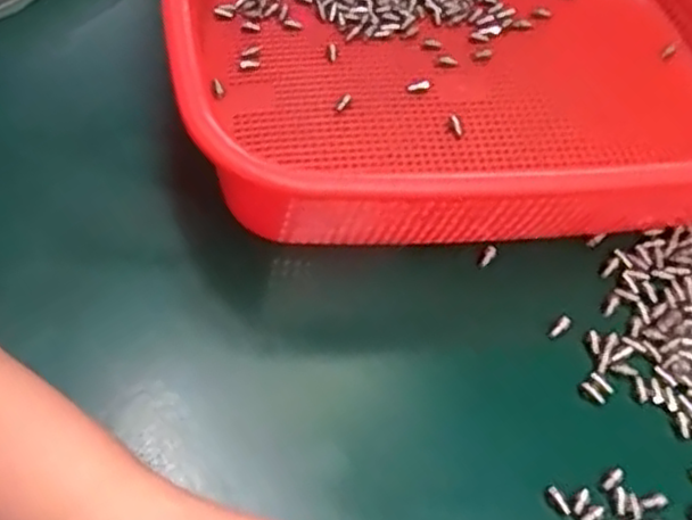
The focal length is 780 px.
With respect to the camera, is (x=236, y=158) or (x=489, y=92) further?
(x=489, y=92)

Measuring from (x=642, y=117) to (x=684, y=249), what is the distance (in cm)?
8.0

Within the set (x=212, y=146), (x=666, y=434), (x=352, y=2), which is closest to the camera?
(x=212, y=146)

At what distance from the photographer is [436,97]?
38.1 centimetres

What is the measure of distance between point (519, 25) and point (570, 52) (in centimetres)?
2.9

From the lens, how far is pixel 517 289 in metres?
0.347

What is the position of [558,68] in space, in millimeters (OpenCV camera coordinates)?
(105, -97, 409)

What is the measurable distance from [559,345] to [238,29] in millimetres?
214

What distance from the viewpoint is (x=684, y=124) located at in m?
0.418

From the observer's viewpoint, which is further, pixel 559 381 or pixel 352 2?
pixel 352 2

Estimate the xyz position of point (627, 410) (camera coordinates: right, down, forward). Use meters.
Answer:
(0.108, 0.058, 0.328)

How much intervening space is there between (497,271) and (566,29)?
15.3cm

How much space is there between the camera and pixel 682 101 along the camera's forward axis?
1.381 feet

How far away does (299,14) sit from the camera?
15.71 inches

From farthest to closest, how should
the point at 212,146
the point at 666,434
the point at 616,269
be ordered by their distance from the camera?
the point at 616,269 > the point at 666,434 > the point at 212,146

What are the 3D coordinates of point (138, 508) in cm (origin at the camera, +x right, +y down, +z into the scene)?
(-5.9, 6.9, 21.4)

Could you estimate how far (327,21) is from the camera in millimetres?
398

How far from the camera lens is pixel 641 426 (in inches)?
12.81

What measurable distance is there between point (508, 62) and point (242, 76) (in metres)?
0.134

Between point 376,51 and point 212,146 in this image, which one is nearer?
point 212,146

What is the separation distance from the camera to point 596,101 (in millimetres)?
409

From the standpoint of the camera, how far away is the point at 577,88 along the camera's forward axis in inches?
16.08

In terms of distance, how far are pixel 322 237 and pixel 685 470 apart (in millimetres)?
164
